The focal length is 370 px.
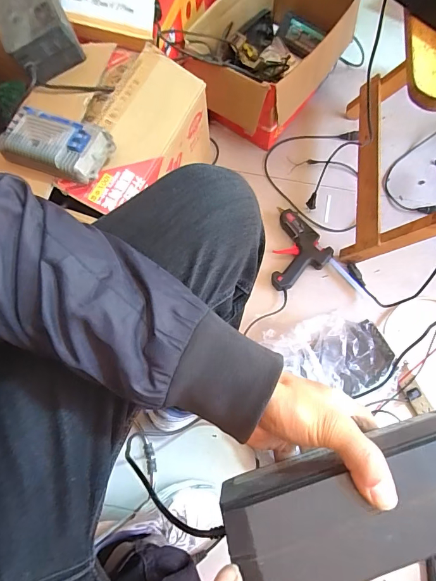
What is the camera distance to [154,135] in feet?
2.169

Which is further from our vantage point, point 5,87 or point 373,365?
point 5,87

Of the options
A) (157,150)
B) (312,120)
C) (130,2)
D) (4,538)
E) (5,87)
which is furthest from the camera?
(312,120)

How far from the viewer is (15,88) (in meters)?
0.835

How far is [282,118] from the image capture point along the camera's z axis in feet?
2.928

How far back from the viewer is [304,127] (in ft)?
3.287

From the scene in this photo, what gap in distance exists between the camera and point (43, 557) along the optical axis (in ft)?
0.951

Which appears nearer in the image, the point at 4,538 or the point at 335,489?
the point at 335,489

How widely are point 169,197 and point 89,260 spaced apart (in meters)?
0.101

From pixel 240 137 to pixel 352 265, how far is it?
45.3cm

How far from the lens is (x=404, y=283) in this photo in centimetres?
82.1

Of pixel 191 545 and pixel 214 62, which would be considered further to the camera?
pixel 214 62

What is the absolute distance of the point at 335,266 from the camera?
0.842 meters

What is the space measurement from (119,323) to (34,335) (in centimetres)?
6.3

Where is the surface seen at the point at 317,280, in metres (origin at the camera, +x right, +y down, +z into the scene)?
(0.236, -0.024, 0.850)

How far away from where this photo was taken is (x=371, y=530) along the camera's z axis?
0.770ft

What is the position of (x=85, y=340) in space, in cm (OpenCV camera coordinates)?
(-9.1, 3.6, 27.1)

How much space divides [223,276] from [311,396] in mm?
139

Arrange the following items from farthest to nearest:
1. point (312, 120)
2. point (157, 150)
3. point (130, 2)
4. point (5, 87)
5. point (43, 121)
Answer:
point (312, 120)
point (5, 87)
point (130, 2)
point (157, 150)
point (43, 121)

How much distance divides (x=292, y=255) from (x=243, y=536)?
0.683 metres

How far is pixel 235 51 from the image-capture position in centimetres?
90.6

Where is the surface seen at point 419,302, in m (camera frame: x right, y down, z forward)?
(0.460, 0.027, 0.797)

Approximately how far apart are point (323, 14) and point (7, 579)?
47.16 inches
